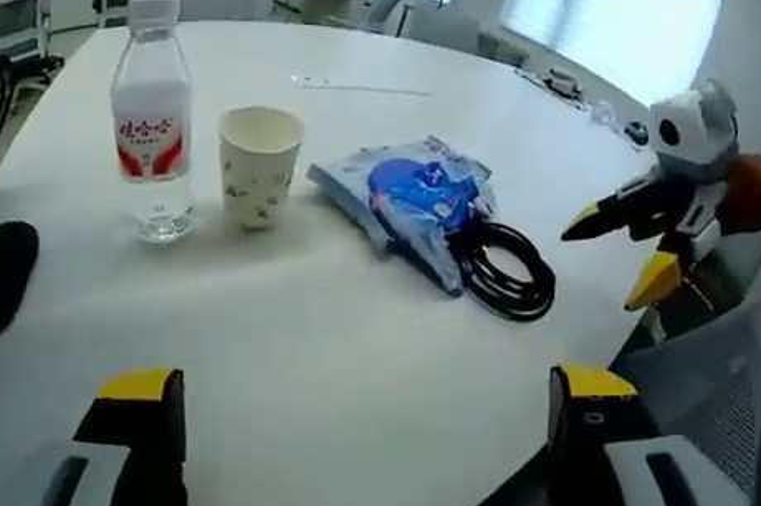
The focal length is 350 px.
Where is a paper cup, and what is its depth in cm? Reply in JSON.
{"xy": [260, 166], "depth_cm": 22.3}
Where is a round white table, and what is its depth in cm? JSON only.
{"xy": [325, 323], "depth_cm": 22.2}
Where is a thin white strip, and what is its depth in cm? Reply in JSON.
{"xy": [361, 85], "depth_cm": 61.6}
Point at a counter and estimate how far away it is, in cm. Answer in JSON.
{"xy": [325, 358], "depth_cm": 20.2}
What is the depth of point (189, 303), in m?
0.202
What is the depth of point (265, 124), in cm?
25.1
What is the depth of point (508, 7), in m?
2.487
